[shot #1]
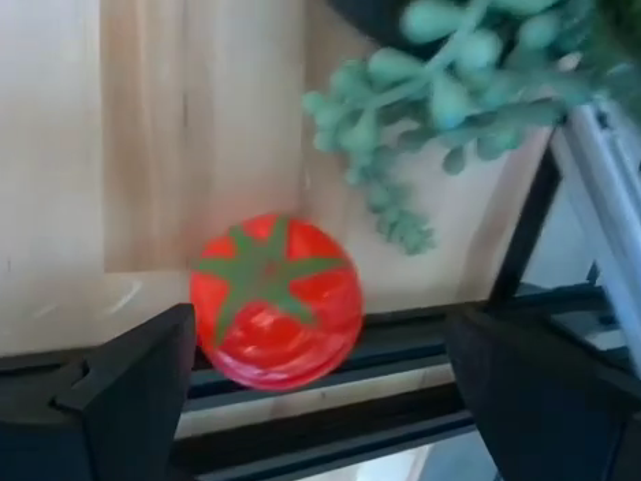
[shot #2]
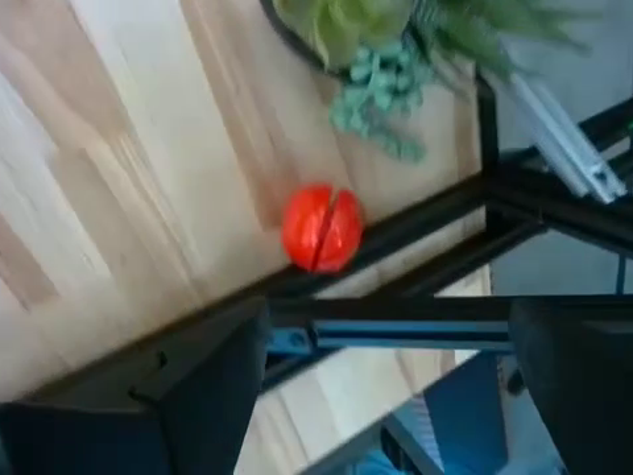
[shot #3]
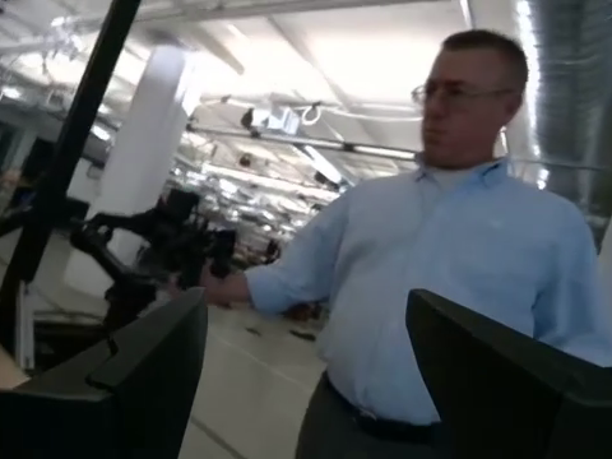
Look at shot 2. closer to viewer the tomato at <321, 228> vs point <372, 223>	the tomato at <321, 228>
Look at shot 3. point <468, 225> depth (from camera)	62.4 cm
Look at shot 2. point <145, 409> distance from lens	5.7 cm
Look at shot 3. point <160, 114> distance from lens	332.9 cm
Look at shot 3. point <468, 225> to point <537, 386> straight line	59.5 cm
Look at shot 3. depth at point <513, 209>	62.2 cm
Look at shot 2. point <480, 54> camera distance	22.1 cm
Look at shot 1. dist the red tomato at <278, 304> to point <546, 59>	8.9 cm
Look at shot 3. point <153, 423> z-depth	6.8 cm
